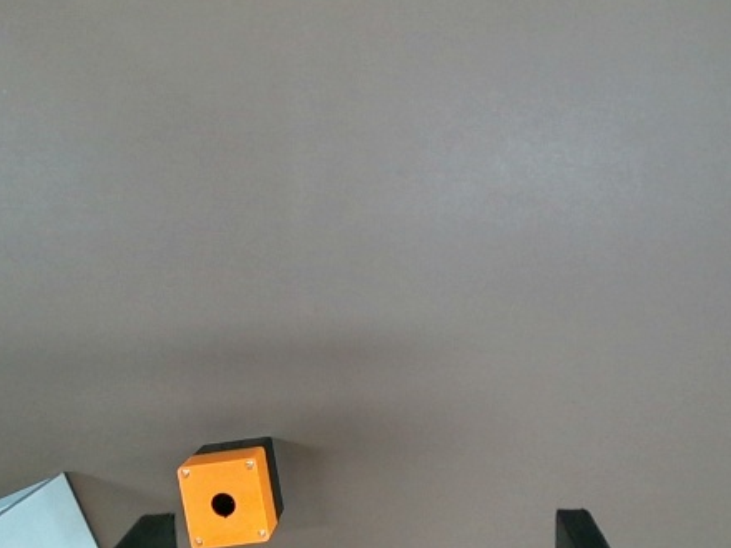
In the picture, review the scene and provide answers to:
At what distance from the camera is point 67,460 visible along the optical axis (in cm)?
66.3

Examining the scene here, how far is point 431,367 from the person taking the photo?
24.35 inches

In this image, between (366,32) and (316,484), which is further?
(316,484)

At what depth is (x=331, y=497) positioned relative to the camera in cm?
63.9

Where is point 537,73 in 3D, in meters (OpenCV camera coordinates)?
(0.159, -0.185, 0.587)

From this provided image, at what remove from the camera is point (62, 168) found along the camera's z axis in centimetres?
64.0

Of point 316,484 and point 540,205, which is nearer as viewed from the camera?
point 540,205

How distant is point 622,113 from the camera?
58.2cm

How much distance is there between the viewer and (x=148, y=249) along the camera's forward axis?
0.64 metres

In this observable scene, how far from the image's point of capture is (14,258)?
0.65m

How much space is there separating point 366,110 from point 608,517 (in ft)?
1.51

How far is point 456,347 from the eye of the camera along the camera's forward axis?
0.61 m

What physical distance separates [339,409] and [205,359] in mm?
141

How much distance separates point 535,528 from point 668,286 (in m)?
0.27

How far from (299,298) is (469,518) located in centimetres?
27.5

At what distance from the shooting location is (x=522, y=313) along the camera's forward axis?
606 millimetres

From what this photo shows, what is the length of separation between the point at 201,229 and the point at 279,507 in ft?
0.92

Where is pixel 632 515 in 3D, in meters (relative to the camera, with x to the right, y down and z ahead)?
(0.263, 0.239, 0.610)

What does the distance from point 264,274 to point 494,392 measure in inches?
9.80

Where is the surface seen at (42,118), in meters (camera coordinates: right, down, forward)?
(-0.309, -0.149, 0.638)
